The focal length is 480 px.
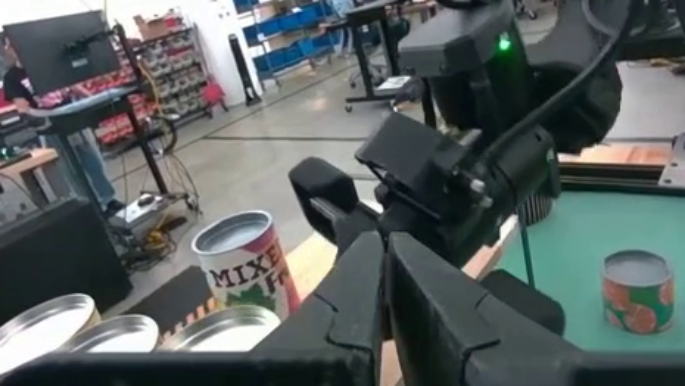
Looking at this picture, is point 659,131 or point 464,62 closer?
point 464,62

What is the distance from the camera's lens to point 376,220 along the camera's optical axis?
28.3 cm

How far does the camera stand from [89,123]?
3.00 metres

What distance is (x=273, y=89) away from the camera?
20.451 ft

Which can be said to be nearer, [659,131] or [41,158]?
[41,158]

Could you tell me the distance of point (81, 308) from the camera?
296 mm

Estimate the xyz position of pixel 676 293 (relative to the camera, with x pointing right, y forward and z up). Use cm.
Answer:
(35.0, 50.1, -10.5)

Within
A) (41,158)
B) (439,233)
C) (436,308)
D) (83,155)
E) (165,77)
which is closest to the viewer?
(436,308)

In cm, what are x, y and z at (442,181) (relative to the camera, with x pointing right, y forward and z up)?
(4.9, 23.6, 0.6)

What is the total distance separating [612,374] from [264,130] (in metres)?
5.06

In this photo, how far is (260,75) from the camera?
5.96 metres

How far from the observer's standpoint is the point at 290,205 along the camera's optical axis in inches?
122.02

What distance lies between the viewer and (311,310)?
7.0 centimetres

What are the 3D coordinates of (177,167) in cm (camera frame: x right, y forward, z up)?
(-140.6, 405.6, 22.2)

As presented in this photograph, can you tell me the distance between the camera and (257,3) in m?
5.73

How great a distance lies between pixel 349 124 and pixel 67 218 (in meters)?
2.61

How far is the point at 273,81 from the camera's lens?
608.2 cm

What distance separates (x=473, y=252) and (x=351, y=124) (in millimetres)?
4141

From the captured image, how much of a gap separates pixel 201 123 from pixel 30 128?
285.5 centimetres

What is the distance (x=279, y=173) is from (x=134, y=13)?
9.717ft

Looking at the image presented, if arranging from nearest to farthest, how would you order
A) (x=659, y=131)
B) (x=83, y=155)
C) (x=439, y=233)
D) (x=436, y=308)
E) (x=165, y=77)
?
(x=436, y=308)
(x=439, y=233)
(x=659, y=131)
(x=83, y=155)
(x=165, y=77)

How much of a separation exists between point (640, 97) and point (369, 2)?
2555 millimetres

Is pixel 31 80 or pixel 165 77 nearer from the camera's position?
pixel 31 80
